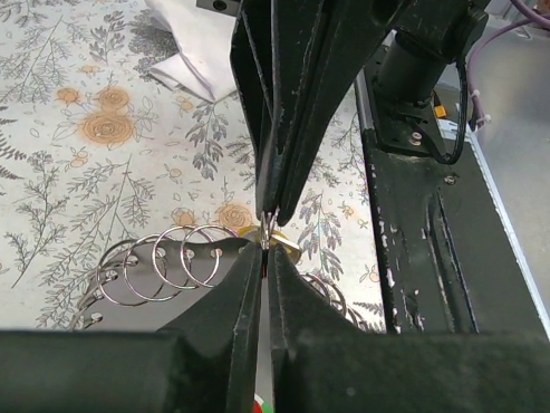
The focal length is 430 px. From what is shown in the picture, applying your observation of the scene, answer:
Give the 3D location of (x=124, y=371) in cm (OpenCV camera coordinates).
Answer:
(-1.1, 1.2, 3.3)

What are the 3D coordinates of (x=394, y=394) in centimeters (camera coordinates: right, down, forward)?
(0.9, 1.4, 3.2)

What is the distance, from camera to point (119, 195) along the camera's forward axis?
12.88 inches

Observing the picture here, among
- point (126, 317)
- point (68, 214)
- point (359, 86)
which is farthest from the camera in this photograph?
point (359, 86)

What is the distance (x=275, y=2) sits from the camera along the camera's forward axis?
12.5cm

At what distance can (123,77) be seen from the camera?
41.8 cm

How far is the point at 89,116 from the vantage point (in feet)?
1.229

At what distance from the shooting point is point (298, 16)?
0.414 feet

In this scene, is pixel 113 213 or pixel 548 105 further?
pixel 548 105

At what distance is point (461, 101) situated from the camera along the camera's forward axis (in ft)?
1.297

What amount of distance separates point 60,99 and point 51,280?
7.22 inches

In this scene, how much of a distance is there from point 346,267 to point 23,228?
0.229m

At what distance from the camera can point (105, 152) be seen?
0.352 m

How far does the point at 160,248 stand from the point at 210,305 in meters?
0.224

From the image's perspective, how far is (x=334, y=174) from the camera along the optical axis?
0.390 m

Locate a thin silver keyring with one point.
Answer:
(268, 224)

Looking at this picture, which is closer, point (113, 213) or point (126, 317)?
point (126, 317)

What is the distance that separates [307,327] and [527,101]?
0.582 meters
